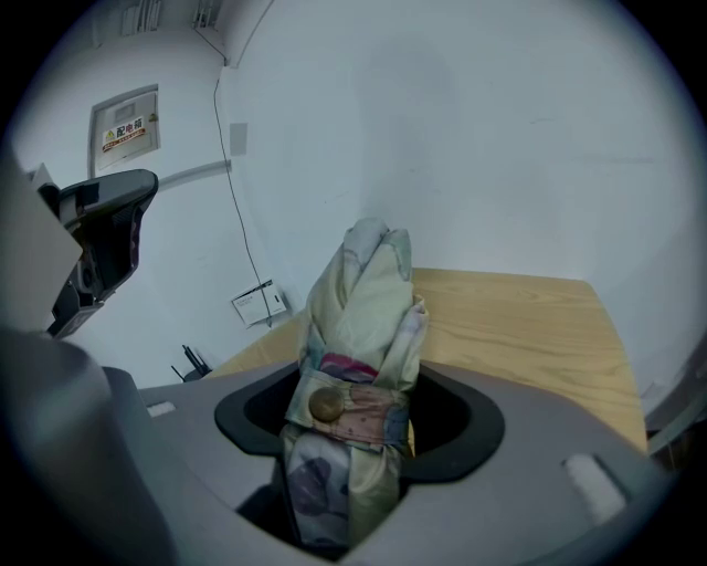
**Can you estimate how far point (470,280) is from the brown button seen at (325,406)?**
Approximately 36.1 cm.

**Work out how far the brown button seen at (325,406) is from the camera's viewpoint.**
Approximately 6.1 cm.

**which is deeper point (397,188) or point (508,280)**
Point (397,188).

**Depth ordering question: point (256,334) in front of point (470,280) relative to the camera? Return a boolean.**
False

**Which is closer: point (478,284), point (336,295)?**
Point (336,295).

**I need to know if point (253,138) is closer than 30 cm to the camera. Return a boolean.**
False

